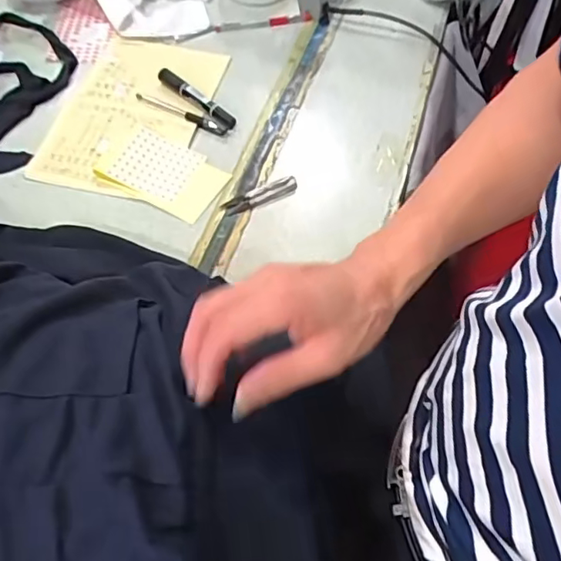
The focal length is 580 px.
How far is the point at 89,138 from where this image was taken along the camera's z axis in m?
0.750

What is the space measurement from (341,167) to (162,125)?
24.2 cm

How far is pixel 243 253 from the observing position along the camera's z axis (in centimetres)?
65.9

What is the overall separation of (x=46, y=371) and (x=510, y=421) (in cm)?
28.6

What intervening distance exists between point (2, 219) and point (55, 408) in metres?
0.387

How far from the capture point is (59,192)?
2.324 ft

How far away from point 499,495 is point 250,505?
0.159 m

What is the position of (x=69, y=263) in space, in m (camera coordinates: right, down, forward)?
(-0.219, -0.017, 0.597)

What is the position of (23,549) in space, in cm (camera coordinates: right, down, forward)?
(-15.2, 15.9, 34.0)

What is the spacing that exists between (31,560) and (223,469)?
4.79 inches

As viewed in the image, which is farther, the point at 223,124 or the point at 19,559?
the point at 223,124

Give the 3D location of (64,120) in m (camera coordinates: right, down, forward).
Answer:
(-0.289, -0.214, 0.770)

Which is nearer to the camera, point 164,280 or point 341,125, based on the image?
point 164,280

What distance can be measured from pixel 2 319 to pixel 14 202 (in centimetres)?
31.7

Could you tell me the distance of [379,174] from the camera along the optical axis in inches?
28.57

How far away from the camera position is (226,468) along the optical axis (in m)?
0.373

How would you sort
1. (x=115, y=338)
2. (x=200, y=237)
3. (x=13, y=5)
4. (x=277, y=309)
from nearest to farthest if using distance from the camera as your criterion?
(x=277, y=309) < (x=115, y=338) < (x=200, y=237) < (x=13, y=5)

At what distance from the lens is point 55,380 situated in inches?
14.92

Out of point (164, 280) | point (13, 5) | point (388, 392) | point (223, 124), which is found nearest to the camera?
point (164, 280)

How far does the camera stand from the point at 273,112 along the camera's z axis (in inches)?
31.19

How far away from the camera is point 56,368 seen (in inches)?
15.11

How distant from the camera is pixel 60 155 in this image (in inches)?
29.15

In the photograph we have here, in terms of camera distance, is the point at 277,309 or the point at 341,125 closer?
the point at 277,309
